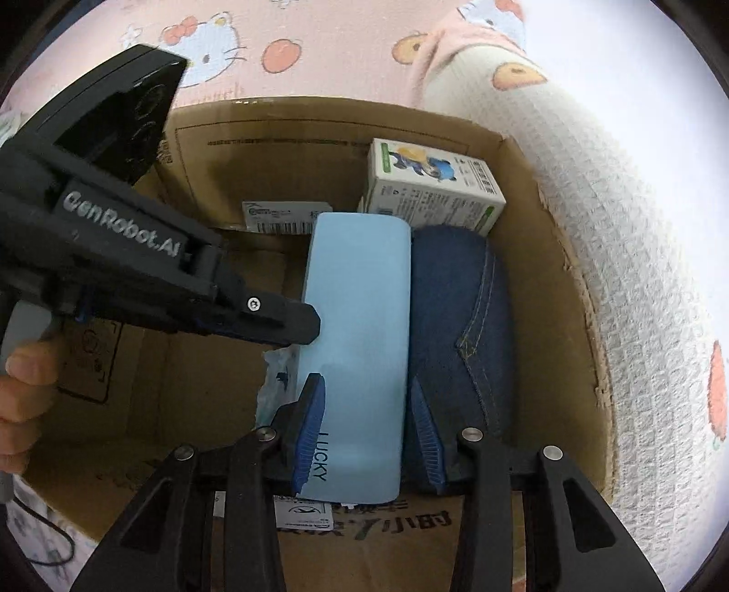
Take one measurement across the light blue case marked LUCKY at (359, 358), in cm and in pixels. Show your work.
True span ≈ 5.4 cm
Edges: (299, 355), (407, 362)
Span in pixels = √((407 - 299)² + (362 - 355)²) = 108 px
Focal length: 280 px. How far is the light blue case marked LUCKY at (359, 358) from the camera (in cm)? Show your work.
Depth = focal length · true span / span in pixels = 280 · 5.4 / 108 = 14.0 cm
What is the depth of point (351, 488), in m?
0.116
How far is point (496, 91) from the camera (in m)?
0.172
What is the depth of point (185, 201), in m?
0.211
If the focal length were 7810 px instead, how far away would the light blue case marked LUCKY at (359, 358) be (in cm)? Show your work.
Depth = focal length · true span / span in pixels = 7810 · 5.4 / 108 = 390.5 cm
